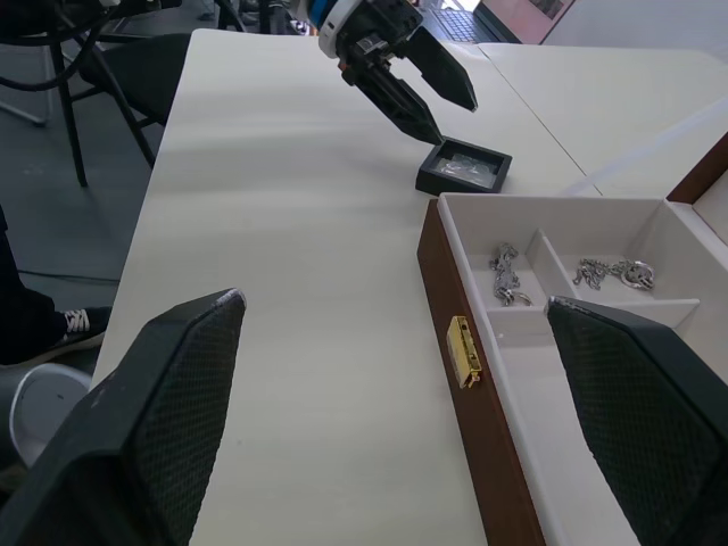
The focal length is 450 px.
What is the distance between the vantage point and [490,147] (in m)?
0.472

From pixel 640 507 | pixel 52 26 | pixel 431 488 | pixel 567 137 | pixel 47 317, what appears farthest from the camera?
pixel 47 317

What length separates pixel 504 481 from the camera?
0.195m

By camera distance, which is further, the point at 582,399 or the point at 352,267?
the point at 352,267

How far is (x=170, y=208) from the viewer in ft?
1.191

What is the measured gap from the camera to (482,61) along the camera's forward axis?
25.07 inches

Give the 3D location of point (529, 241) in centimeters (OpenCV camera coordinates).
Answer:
(12.7, -2.2, 33.8)

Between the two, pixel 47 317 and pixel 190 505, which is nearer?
pixel 190 505

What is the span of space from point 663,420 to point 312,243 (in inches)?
11.63

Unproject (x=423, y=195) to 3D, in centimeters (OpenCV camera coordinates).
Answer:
(5.5, -6.8, 40.5)

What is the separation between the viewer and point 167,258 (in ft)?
1.064

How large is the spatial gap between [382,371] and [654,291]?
217 mm

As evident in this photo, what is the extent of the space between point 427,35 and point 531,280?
205mm

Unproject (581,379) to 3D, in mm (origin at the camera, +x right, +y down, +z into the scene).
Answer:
(45, 22, 90)

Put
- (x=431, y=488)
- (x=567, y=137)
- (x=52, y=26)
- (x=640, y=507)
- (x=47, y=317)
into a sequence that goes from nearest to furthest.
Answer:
1. (x=640, y=507)
2. (x=431, y=488)
3. (x=52, y=26)
4. (x=567, y=137)
5. (x=47, y=317)

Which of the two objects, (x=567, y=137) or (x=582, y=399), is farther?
(x=567, y=137)

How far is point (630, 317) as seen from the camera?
8.1 cm

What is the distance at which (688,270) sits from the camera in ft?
0.989

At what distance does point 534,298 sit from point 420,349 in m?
0.097

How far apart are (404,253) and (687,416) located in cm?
28.9

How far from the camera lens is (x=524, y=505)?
17.8cm

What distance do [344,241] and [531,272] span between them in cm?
14.5

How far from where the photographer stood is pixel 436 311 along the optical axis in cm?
29.6
